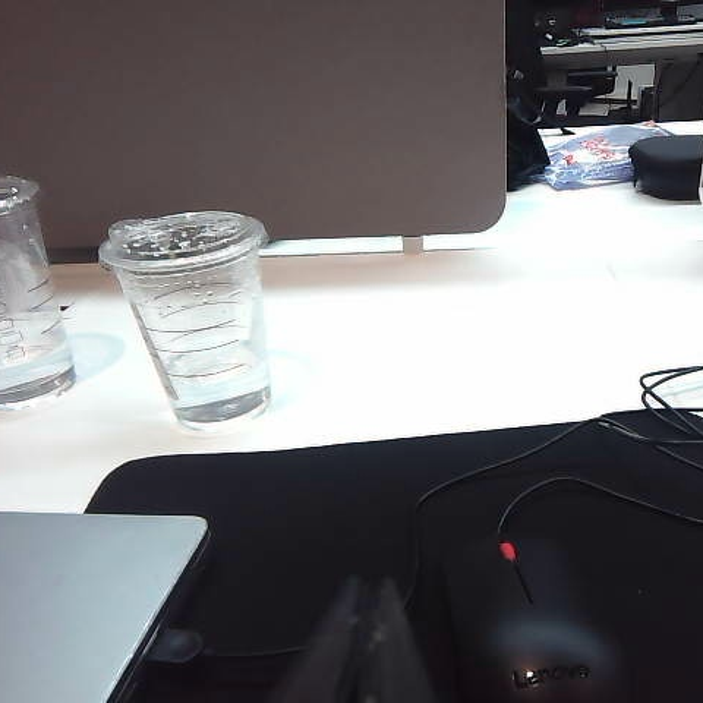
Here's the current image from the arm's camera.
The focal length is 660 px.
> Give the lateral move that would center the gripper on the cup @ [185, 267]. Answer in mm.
Just about 139 mm left.
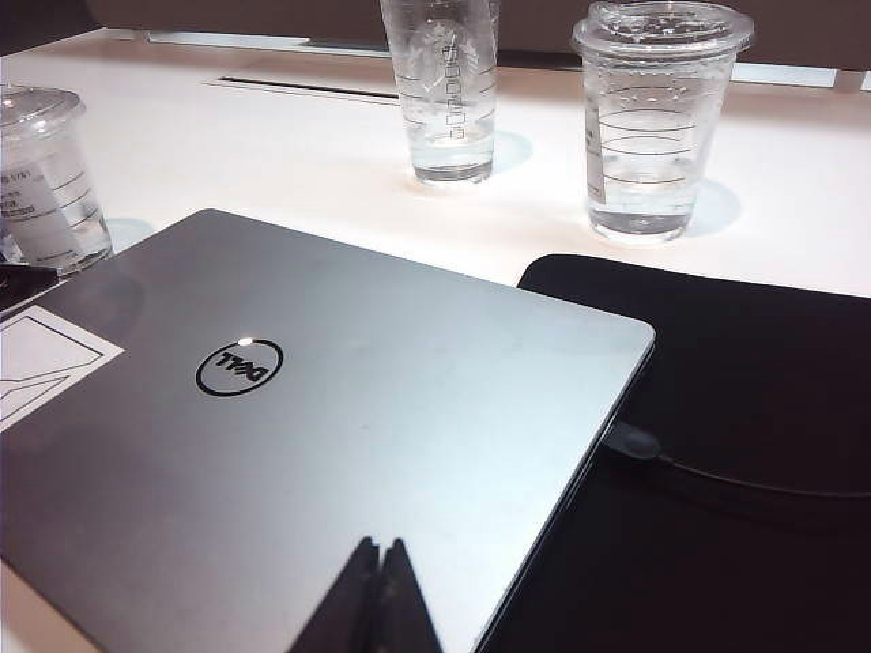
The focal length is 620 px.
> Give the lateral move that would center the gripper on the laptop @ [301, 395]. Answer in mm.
Just about 57 mm left.
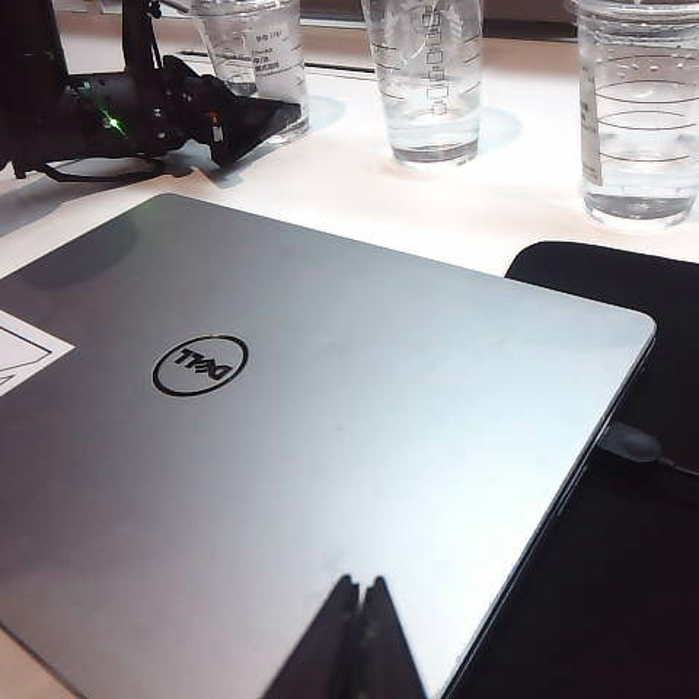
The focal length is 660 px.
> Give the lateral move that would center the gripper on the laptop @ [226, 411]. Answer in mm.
Just about 74 mm left.
